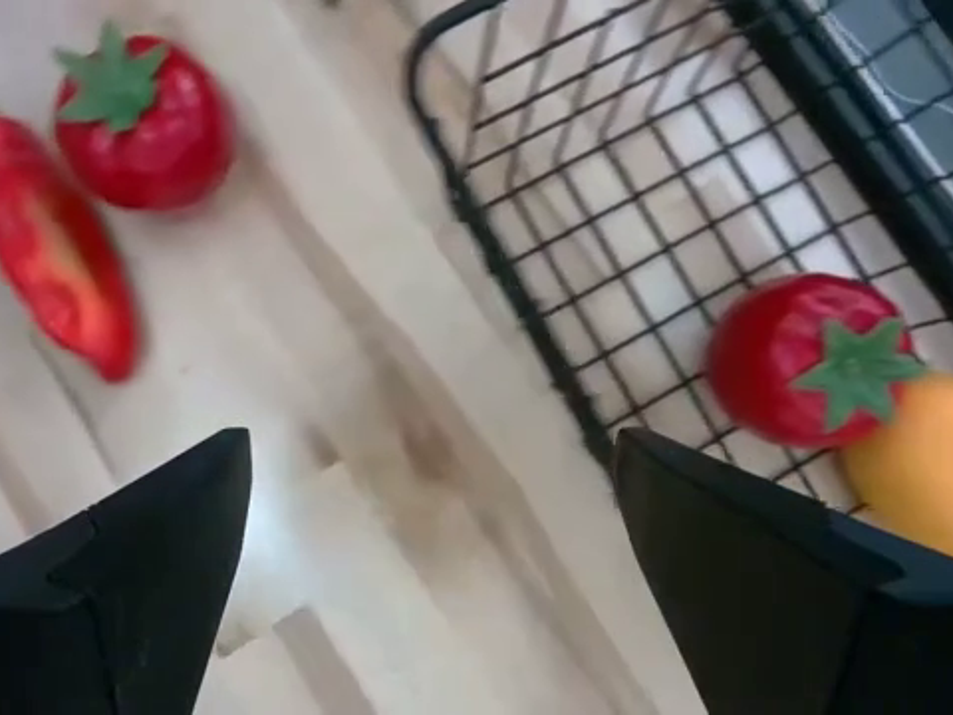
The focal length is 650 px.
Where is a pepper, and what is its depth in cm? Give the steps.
Position in the image: (46, 241)
Edges: (2, 273), (97, 216)
Apparent size = √((97 − 2)² + (273 − 216)²) = 111 px
True size ≈ 4.5 cm
Depth = focal length × true size ÷ apparent size = 650 × 4.5 ÷ 111 = 26.4 cm
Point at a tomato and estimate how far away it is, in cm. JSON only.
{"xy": [805, 358], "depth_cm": 23.2}
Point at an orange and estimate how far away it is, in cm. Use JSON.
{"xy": [948, 463], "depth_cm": 23.3}
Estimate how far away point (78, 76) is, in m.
0.233
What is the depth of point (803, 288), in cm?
24.2
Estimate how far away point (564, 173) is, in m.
0.300
